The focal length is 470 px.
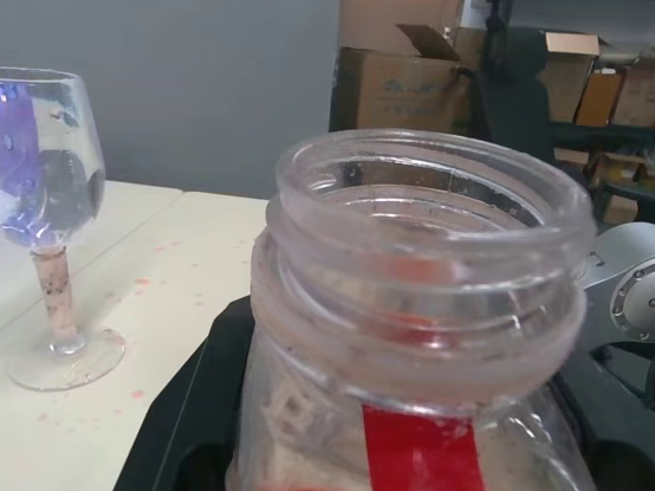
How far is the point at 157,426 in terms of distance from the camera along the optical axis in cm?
6.3

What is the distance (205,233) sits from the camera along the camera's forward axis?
50.5 centimetres

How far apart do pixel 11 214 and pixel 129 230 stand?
0.844 feet

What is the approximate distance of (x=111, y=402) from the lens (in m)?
0.274

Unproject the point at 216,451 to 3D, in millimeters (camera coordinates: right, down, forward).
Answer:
(-15, 27, 61)

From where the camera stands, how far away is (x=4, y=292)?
1.199ft

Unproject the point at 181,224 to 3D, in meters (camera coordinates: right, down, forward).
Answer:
(-0.161, -0.023, 0.523)

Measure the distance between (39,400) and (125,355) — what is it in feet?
0.183

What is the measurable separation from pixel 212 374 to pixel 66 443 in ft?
0.762

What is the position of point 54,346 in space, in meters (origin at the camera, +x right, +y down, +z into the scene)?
(-0.177, 0.066, 0.303)

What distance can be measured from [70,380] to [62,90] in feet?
0.554

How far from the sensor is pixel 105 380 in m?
0.290

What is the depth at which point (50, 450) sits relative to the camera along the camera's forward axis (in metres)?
0.241

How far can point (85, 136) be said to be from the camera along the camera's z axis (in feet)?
0.825

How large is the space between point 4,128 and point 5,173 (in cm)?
2.2

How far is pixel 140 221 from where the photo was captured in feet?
1.702

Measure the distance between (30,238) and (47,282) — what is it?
36 mm

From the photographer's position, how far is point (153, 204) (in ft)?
1.882
